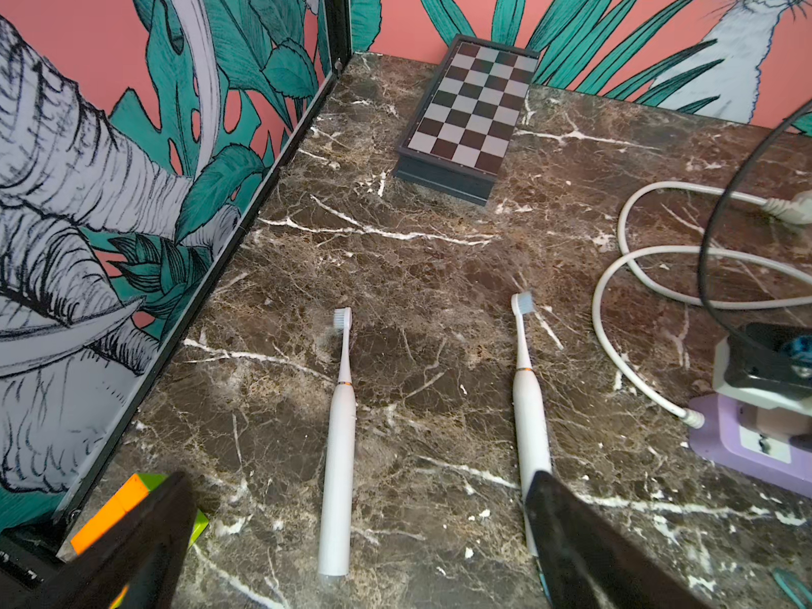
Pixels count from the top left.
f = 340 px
Q1. Relative to the gripper's current aim, how far over and up or down is the chessboard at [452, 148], in inches? Use signs: + is right and down.
A1. +4.6, -2.0

Q2. is the purple power strip more right than the gripper fingers
Write 1 for yes and 0 for no.
A2. 1

Q3. How far is it, along the gripper's heading, from the fingertips to the chessboard, in inches?
A3. 15.0

Q4. How much more forward travel do the fingers need to be level with the purple power strip, in inches?
A4. 5.2

